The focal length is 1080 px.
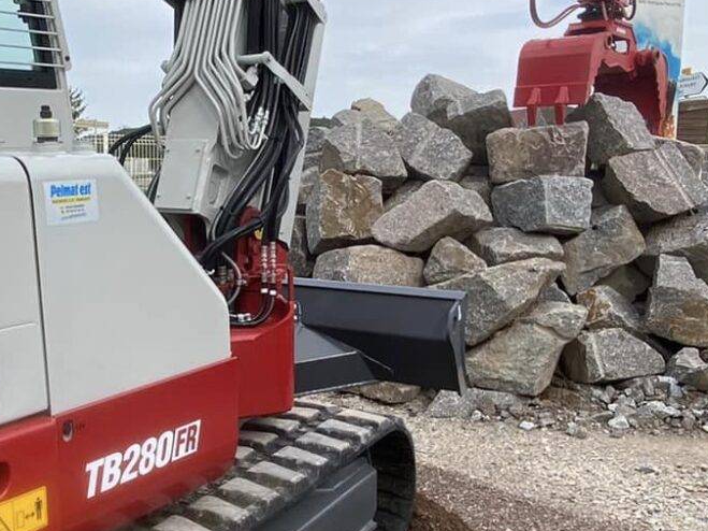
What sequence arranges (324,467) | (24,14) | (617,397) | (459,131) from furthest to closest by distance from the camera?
(459,131) > (617,397) > (324,467) > (24,14)

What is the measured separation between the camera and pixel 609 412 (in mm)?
6624

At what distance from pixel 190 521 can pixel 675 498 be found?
306cm

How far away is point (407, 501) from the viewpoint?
4.13m

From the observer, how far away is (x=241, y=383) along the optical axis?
10.9ft

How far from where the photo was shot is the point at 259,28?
357 centimetres

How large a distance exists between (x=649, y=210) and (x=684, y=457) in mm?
2232

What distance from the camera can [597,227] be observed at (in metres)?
7.59

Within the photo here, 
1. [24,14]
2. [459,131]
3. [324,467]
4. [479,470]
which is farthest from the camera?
[459,131]

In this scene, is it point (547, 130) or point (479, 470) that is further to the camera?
point (547, 130)

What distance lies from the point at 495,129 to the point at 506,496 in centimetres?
367

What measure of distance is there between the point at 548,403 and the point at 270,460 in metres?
3.69

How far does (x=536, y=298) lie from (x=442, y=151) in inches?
56.3

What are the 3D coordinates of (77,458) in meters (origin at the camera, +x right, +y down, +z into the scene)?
(-0.63, 0.44, 2.38)

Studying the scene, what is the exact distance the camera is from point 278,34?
11.7 feet

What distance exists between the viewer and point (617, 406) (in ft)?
21.8

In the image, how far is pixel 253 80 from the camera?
349 centimetres

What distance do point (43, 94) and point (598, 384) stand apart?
482 centimetres

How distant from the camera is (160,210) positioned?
139 inches

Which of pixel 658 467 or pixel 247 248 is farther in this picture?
pixel 658 467

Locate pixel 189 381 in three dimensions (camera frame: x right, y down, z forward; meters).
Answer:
(-0.43, 0.30, 2.77)

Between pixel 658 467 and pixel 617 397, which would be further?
pixel 617 397

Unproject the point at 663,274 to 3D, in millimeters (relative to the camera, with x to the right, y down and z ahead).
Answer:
(1966, 70, 7319)
